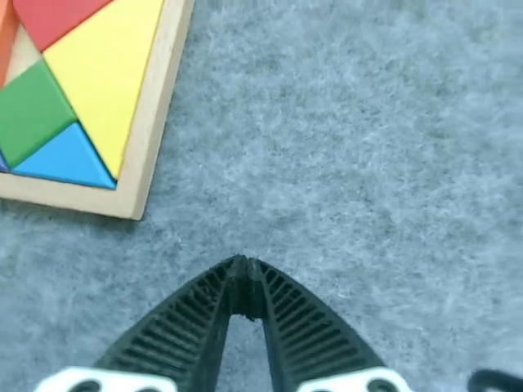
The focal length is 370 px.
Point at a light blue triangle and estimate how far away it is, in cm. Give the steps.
Pixel: (61, 159)
Endpoints: (62, 180), (71, 124)
Span in pixels = sqrt((71 - 62)^2 + (180 - 124)^2) = 57 px
True span ≈ 2.3 cm
Distance = focal length * true span / span in pixels = 370 * 2.3 / 57 = 14.9 cm
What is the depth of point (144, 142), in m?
0.146
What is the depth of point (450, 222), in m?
0.134
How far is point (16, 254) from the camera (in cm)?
15.5
